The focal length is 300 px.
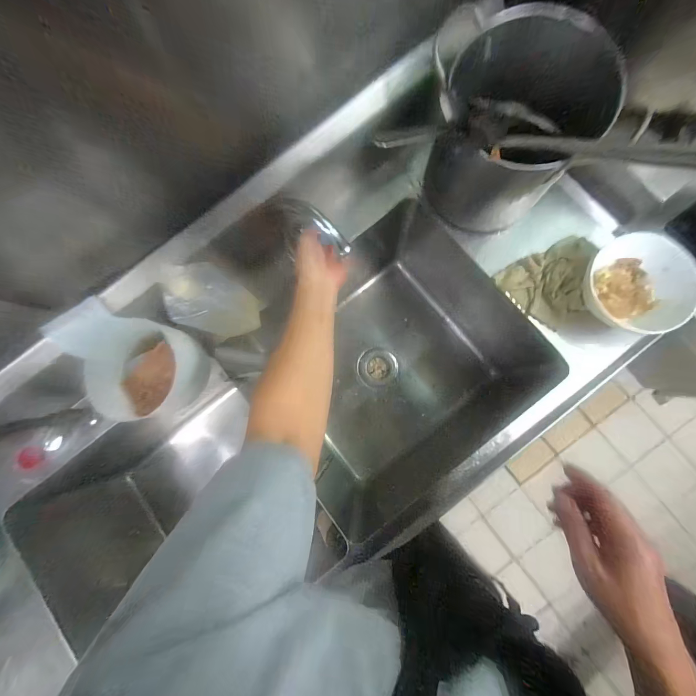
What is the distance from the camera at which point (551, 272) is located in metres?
0.543

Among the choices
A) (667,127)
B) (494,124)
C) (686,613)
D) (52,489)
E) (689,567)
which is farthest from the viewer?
(689,567)

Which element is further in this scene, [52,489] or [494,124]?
[52,489]

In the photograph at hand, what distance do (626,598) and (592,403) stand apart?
1.272 metres

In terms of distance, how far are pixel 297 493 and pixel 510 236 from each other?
1.944 feet

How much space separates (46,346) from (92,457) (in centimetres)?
33.4

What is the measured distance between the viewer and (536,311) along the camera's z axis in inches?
21.98

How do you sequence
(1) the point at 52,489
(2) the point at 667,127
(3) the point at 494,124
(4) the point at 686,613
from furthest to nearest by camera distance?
(4) the point at 686,613 → (1) the point at 52,489 → (2) the point at 667,127 → (3) the point at 494,124

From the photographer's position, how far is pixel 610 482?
1.231 m

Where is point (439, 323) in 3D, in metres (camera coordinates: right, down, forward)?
(0.265, -0.071, 0.880)

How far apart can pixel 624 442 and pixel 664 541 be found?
0.361m

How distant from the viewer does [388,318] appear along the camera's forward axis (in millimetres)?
916

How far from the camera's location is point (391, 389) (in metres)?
0.873

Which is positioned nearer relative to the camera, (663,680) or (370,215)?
(663,680)

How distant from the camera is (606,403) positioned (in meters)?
1.279

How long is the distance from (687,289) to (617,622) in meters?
0.510

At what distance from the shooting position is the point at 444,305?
0.865 metres

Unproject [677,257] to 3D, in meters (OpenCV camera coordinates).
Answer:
(0.558, -0.152, 0.513)

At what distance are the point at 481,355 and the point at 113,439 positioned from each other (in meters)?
0.931

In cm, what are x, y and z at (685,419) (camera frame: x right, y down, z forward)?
(136.0, 28.7, 122.2)

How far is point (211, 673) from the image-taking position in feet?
0.524

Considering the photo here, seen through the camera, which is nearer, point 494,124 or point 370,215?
point 494,124

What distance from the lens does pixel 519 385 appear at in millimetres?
754
